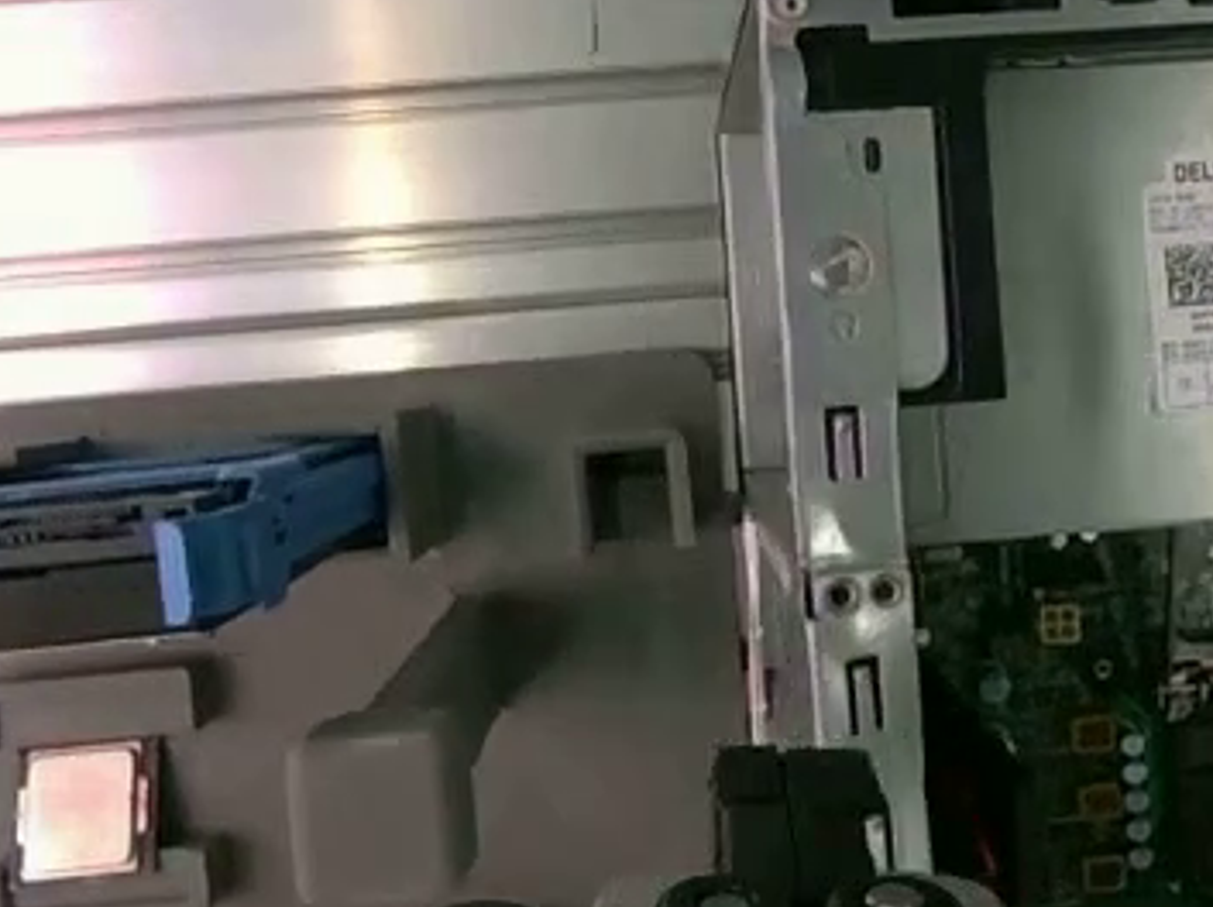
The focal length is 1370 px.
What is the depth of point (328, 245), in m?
0.379
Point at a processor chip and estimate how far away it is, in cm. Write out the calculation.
Pixel: (80, 795)
Edges: (18, 812), (149, 812)
Apparent span = 149 − 18 = 131 px
True span ≈ 3.4 cm
Depth = focal length × true span / apparent span = 1370 × 3.4 / 131 = 35.6 cm
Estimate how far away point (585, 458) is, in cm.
33.5
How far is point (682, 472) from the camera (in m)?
0.333
